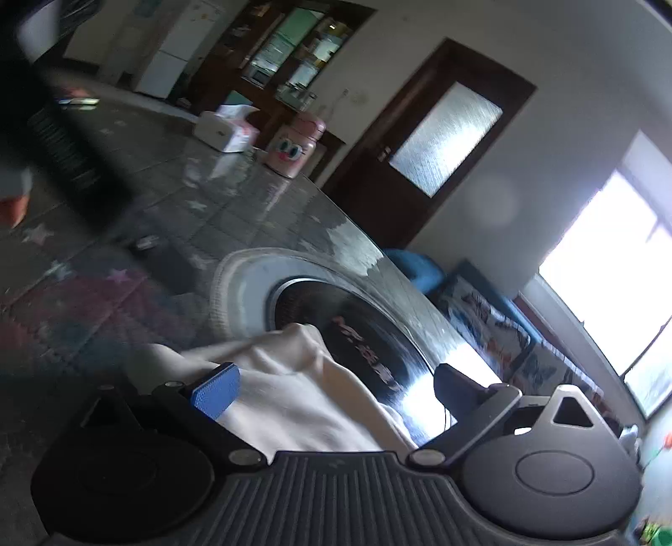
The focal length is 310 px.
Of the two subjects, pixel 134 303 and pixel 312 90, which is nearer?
pixel 134 303

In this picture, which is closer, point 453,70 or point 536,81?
point 536,81

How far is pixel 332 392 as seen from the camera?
208 mm

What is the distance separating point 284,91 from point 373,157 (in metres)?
0.92

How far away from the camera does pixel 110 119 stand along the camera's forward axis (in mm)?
322

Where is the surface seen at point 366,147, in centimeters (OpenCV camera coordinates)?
(24.3, -114.7, 229.8)

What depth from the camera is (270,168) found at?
2.050 ft

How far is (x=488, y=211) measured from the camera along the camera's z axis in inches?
71.49

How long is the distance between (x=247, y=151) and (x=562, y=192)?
6.334ft

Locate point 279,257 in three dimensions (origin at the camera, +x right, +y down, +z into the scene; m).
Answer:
(-0.065, -0.038, 0.351)

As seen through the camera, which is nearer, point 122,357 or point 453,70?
point 122,357

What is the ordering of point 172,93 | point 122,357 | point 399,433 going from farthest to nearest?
point 172,93, point 399,433, point 122,357

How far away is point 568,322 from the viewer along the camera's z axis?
78.88 inches

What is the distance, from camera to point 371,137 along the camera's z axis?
2.26 meters

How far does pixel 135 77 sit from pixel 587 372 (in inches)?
215.21

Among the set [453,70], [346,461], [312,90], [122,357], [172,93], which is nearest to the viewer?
[346,461]

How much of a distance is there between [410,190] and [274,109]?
45.83 inches

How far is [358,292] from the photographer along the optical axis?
417mm

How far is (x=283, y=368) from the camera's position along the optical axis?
19.3 centimetres

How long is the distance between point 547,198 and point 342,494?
85.47 inches

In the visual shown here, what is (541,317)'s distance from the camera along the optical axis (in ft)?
6.68

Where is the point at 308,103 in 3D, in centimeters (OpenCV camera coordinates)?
(-22.2, -152.3, 220.4)

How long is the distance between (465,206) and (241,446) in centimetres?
210.7
